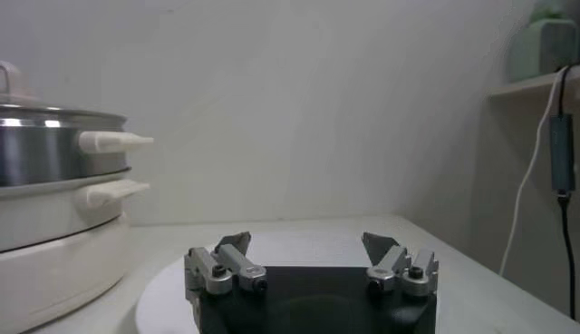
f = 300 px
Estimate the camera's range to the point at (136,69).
64.2 cm

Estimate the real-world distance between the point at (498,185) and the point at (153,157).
86.8 cm

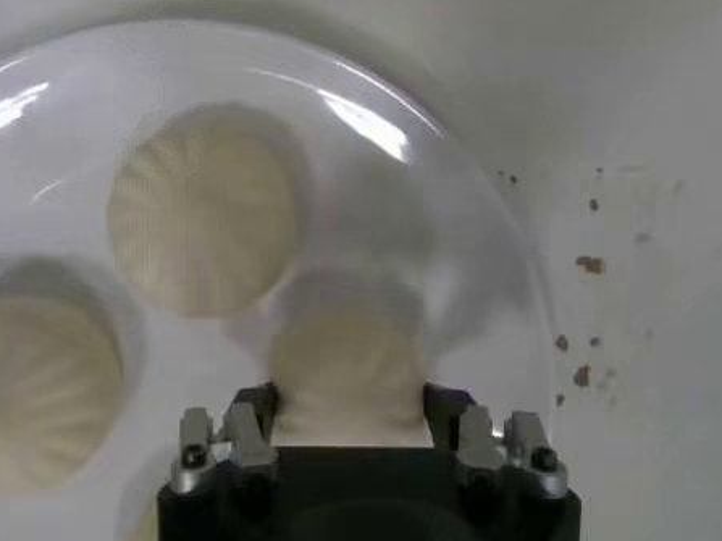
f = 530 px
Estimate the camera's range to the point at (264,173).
23.1 cm

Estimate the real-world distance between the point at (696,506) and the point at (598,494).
5.6 cm

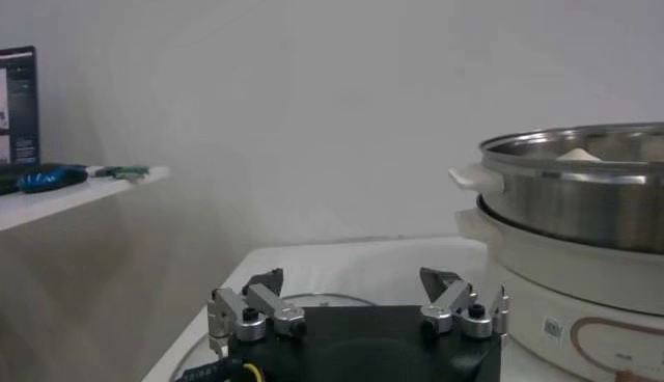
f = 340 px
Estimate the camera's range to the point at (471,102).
64.9 cm

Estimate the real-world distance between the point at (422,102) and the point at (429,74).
5.2 cm

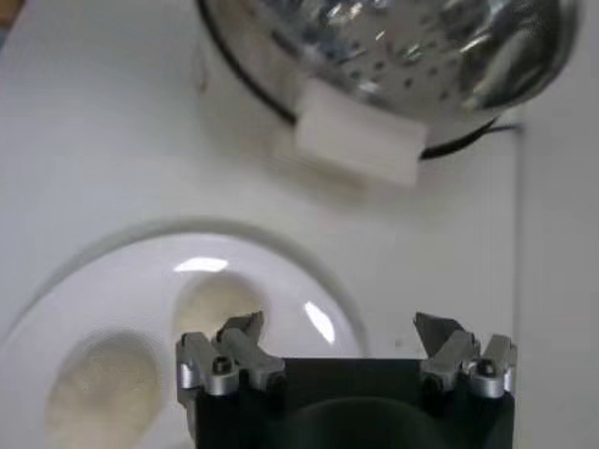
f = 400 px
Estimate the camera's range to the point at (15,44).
39.0 cm

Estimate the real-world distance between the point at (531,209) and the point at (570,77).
20.1 cm

